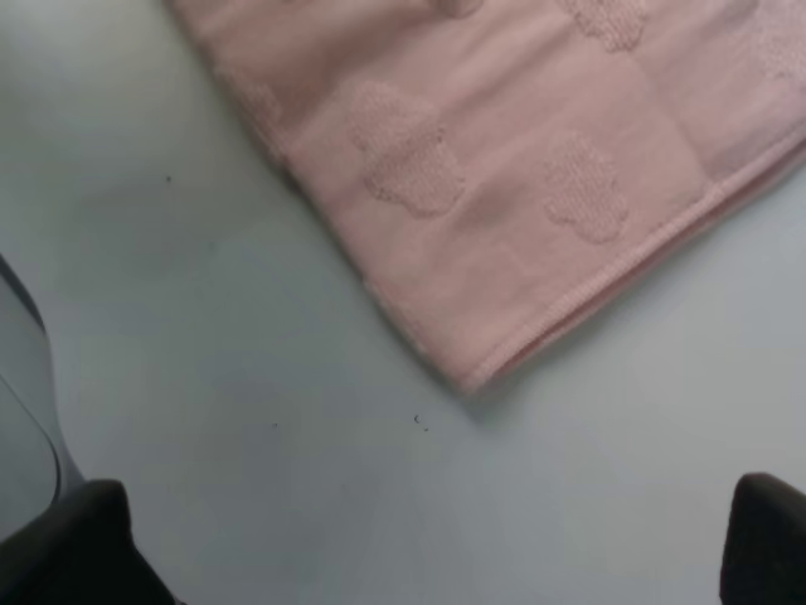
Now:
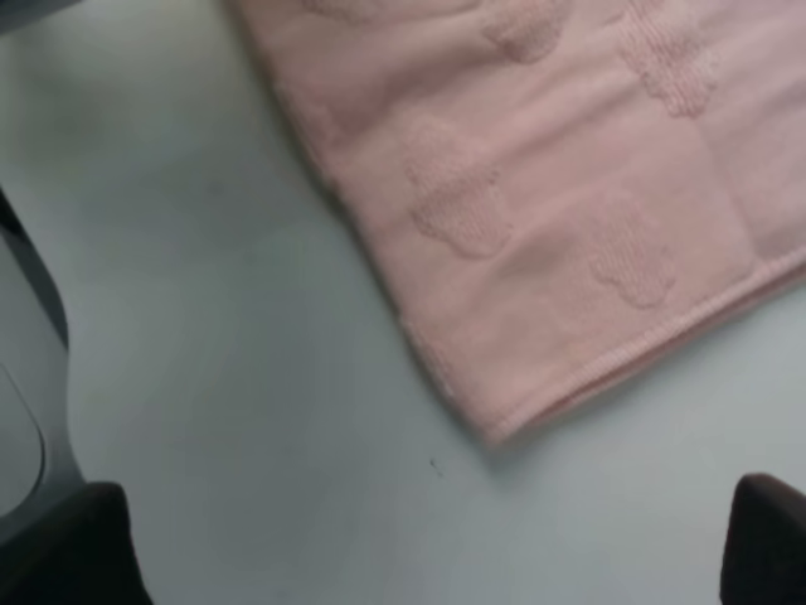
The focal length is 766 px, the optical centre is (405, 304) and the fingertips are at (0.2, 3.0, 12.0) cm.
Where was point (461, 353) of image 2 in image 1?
[428, 310]
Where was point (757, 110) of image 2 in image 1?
[692, 35]
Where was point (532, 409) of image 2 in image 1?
[503, 355]
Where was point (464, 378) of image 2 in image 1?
[433, 334]
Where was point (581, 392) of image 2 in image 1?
[550, 332]
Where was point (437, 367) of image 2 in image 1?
[406, 326]
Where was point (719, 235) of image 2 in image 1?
[668, 162]
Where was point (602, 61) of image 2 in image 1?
[535, 6]
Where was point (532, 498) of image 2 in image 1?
[516, 440]
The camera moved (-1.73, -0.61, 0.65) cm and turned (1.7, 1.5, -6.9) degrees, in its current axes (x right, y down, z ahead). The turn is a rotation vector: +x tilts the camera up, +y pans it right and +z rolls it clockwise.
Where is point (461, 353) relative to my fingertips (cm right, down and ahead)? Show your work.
Same point in image 1: (428, 310)
Lens distortion: small
Corrected for the turn = (428, 310) rotated by (-1.7, -1.5, 6.9) degrees = (406, 334)
Parallax in x = 406 - 461 = -55 px
Pixels from centre = 406 - 405 = 1 px
Depth = (focal length * move right - pixels from centre * move ahead) / parallax = (766 * (-1.73) - 1 * 0.65) / (-55) = (-1325.18 - 0.65) / (-55) = -1325.83 / (-55) = 24.1 cm
Right of the camera = (x - centre x) * depth / focal length = (461 - 405) * 24.1 / 766 = 1.8 cm
Down from the camera = (y - centre y) * depth / focal length = (353 - 304) * 24.1 / 766 = 1.5 cm
From the fingertips = (right, down, depth) - fingertips = (1.8, 1.5, 24.1) - (0.2, 3.0, 12.0) = (1.6, -1.5, 12.1) cm
Is that point where the fingertips would close? no
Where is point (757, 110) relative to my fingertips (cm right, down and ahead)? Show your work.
Same point in image 1: (692, 35)
Lens distortion: small
Corrected for the turn = (692, 35) rotated by (-1.7, -1.5, 6.9) degrees = (695, 97)
Parallax in x = 695 - 757 = -62 px
Pixels from centre = 695 - 405 = 290 px
Depth = (focal length * move right - pixels from centre * move ahead) / parallax = (766 * (-1.73) - 290 * 0.65) / (-62) = (-1325.18 - 188.5) / (-62) = -1513.68 / (-62) = 24.4 cm
Right of the camera: about 11.1 cm
Down from the camera: about -6.1 cm
From the fingertips = (right, down, depth) - fingertips = (11.1, -6.1, 24.4) - (0.2, 3.0, 12.0) = (10.9, -9.1, 12.4) cm
Is that point where the fingertips would close? no
